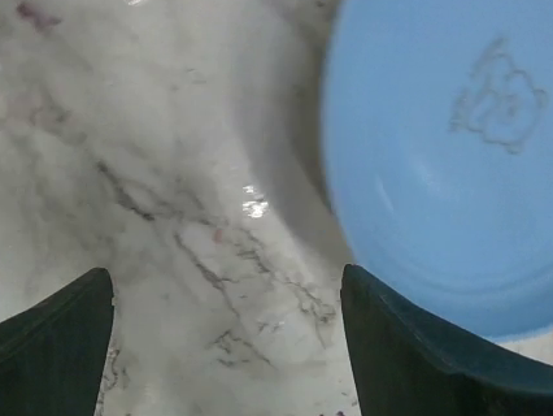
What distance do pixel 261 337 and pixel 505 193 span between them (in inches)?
4.99

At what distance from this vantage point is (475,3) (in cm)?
20.3

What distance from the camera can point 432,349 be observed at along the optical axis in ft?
0.283

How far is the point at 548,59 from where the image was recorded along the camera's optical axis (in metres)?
0.223

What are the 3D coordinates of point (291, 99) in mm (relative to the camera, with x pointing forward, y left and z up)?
(211, -6, 44)

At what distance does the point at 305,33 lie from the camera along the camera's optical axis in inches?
8.17

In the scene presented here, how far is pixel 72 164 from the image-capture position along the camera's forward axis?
185 mm

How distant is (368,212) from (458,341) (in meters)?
0.116

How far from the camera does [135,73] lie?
18.7cm

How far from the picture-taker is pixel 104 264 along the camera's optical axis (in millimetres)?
197

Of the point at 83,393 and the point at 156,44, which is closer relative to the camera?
the point at 83,393

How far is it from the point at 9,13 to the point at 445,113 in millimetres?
168

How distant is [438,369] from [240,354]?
161 mm

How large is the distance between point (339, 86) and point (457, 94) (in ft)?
0.186

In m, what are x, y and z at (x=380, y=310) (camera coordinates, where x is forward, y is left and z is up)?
(0.106, -0.021, -0.021)

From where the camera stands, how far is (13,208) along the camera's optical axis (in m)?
0.181

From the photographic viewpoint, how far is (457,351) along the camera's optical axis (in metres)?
0.085

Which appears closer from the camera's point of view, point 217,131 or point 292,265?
point 217,131

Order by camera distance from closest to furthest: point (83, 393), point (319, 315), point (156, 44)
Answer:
point (83, 393) → point (156, 44) → point (319, 315)

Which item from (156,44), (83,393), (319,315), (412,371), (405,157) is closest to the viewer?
(412,371)

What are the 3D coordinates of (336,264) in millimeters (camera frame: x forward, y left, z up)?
(234, -27, -26)

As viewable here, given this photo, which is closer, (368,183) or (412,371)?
(412,371)

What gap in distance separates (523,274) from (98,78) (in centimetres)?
20.7
